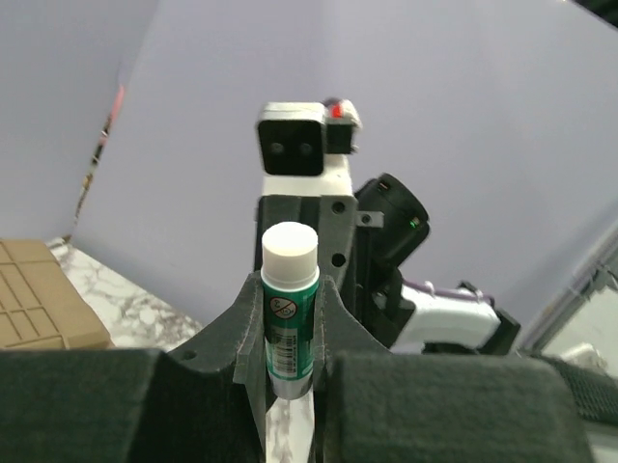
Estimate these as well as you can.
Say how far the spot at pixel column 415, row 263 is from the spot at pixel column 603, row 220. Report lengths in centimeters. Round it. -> 37 centimeters.
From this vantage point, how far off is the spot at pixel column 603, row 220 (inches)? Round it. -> 29 inches.
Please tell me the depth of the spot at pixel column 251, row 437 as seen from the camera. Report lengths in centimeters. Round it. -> 8 centimeters.
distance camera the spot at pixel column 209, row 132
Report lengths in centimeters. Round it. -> 82 centimeters.
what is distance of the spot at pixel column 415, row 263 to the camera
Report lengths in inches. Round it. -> 32 inches.
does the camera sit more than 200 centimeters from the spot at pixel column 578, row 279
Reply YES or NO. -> NO.
